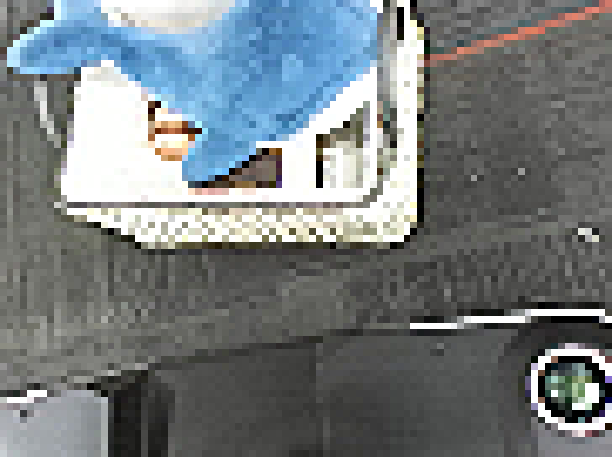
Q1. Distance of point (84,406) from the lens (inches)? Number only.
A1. 19.6

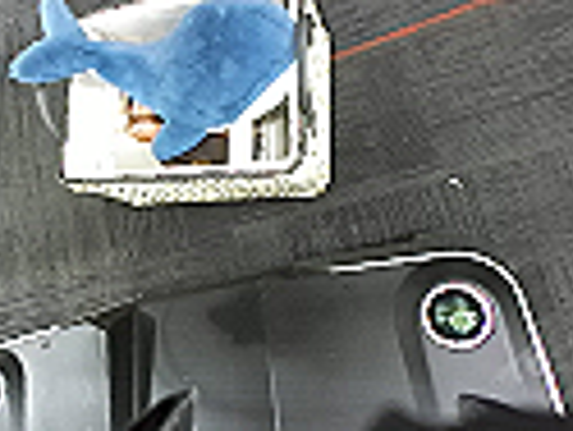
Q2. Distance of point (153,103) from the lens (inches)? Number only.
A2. 22.0

